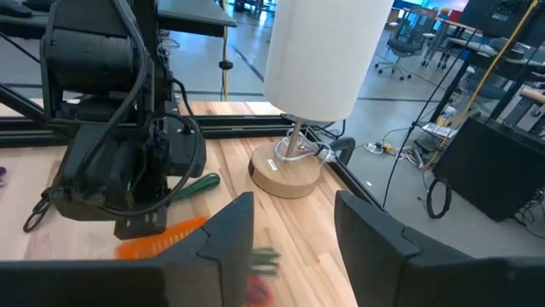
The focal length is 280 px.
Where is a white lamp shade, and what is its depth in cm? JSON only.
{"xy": [326, 30], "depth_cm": 35.0}
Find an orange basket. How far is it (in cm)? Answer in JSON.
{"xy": [145, 247], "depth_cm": 32.6}
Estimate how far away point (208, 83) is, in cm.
298.3
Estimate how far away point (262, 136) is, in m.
0.665
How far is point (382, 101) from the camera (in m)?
3.768
